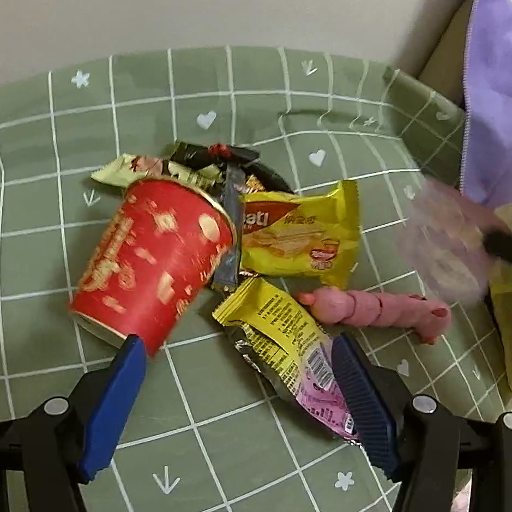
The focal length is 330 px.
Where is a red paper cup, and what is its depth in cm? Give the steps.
Position in the image: (169, 235)
Edges: (105, 232), (195, 295)
Span in pixels = sqrt((195 - 105)^2 + (295 - 232)^2) = 110 px
Physical span: about 5.7 cm
Distance from the camera = focal length * physical span / span in pixels = 330 * 5.7 / 110 = 17.1 cm
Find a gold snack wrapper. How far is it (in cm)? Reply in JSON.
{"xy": [126, 169], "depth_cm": 22.2}
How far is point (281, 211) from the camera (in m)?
0.22
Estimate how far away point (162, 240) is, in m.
0.16
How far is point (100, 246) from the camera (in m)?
0.16
